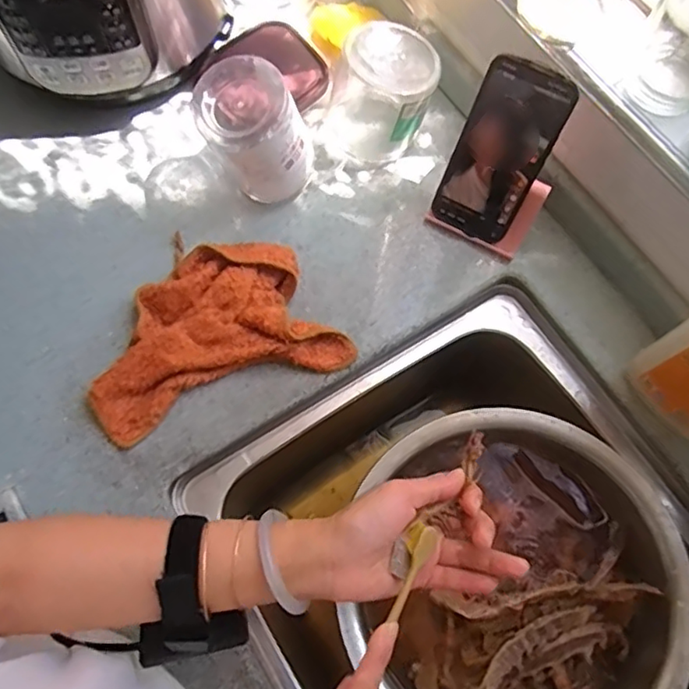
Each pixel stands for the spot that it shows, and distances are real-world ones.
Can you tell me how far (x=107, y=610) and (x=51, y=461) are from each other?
195mm

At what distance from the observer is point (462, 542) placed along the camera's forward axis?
1.338 ft

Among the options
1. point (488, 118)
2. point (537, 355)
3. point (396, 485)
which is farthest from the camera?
point (537, 355)

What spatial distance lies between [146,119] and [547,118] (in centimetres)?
41.0

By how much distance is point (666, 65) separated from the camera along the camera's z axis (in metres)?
0.516

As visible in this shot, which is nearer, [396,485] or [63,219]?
[396,485]

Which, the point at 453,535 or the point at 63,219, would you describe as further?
the point at 63,219

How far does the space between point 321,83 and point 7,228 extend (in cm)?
35.0

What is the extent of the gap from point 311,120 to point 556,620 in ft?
1.782

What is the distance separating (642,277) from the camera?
55.9 centimetres

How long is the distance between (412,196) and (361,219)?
6.0 centimetres

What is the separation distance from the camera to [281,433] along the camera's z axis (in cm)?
55.8

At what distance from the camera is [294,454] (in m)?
0.701

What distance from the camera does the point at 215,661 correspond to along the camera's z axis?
1.526ft

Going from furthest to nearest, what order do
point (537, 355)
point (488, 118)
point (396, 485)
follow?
point (537, 355) → point (488, 118) → point (396, 485)

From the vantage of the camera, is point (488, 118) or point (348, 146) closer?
point (488, 118)

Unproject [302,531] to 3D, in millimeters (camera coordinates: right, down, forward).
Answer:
(-26, 118, 379)

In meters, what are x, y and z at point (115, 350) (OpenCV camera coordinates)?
(-0.211, 0.005, 0.552)

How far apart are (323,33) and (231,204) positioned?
200mm

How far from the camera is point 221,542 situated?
0.373 meters

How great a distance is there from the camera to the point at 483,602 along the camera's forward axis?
1.764 feet

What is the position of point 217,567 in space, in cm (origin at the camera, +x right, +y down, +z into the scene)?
(-7.7, 13.7, 36.6)

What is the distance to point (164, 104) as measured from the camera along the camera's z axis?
0.645 metres
